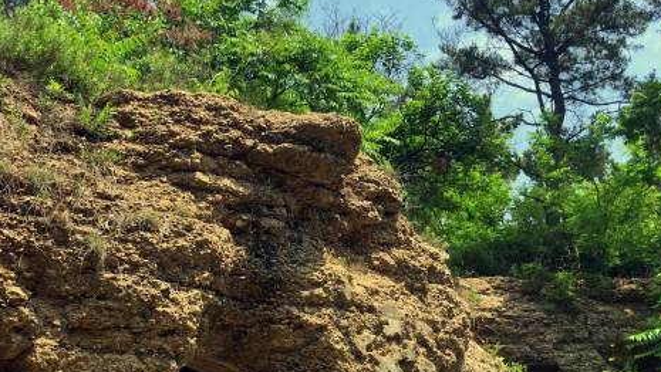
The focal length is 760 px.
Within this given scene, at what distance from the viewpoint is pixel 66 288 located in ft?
26.4

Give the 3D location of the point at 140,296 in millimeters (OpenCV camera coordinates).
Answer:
(-2128, 1231, 8374)

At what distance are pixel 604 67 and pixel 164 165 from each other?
2001 centimetres

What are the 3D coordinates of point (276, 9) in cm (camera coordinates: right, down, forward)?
(-151, -493, 2123)

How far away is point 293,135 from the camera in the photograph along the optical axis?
1038 centimetres

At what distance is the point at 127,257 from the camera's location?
27.7ft

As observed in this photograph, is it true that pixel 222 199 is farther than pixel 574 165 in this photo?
No

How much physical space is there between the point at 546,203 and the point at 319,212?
10.9m

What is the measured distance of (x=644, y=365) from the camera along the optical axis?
53.5ft

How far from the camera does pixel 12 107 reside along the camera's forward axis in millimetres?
8946

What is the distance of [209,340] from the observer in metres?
9.54

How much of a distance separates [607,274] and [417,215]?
183 inches

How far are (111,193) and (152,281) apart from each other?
47.0 inches

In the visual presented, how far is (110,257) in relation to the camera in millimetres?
8336

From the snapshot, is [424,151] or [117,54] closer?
[117,54]

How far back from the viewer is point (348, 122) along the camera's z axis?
10.7m

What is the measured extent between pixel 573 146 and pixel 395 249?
1070 centimetres

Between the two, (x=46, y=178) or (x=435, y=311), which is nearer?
(x=46, y=178)

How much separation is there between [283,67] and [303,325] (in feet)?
21.0

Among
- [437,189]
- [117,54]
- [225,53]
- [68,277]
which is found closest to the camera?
[68,277]

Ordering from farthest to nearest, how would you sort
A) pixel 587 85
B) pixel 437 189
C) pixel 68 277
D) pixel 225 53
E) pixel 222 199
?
1. pixel 587 85
2. pixel 437 189
3. pixel 225 53
4. pixel 222 199
5. pixel 68 277

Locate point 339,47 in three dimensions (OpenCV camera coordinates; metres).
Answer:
(0.18, -3.03, 16.74)

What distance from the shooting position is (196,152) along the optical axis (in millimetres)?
9704
